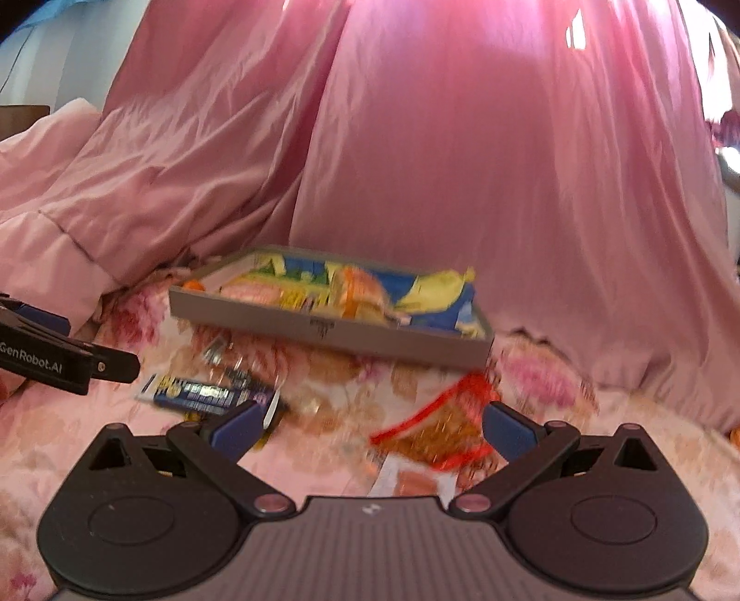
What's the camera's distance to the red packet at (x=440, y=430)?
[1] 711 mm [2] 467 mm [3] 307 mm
3

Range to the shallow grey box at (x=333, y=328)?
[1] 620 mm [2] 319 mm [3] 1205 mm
2

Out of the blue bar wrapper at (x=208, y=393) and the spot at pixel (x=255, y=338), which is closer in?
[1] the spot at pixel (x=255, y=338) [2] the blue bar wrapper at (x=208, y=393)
2

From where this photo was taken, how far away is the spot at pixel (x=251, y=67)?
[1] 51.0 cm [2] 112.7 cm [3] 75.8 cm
1

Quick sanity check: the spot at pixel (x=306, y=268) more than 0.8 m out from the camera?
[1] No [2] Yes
1

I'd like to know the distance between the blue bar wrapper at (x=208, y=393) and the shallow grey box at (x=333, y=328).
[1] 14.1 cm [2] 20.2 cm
1

